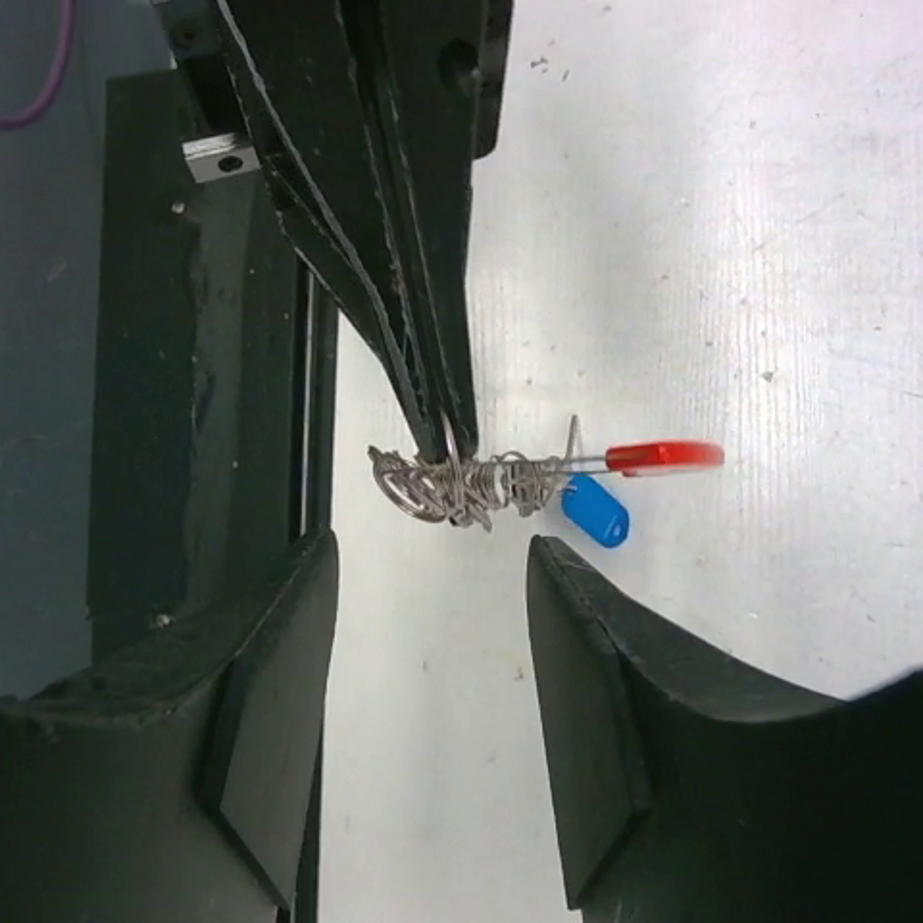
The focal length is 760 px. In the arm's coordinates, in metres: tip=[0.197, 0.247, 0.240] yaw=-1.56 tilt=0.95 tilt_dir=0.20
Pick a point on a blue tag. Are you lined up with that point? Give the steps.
Blue tag: at (589, 504)
Going straight down, the gripper lands at: (564, 520)
Error right in the picture: about 0.013 m
Error up in the picture: about 0.008 m
Picture right, in the arm's axes = (cos(yaw), sin(yaw)) = (cos(-1.56), sin(-1.56)) = (0.011, -1.000)
Picture up, in the arm's axes = (-sin(yaw), cos(yaw)) = (1.000, 0.011)
Move = error right * picture right + error up * picture up = 0.013 * (0.011, -1.000) + 0.008 * (1.000, 0.011) = (0.008, -0.013) m
Goal = tip + move = (0.197, 0.247) + (0.008, -0.013) = (0.205, 0.234) m
Length of the move = sqrt(0.008^2 + (-0.013)^2) = 0.015 m
Lined up (within 0.02 m)? 0.015 < 0.02, so yes
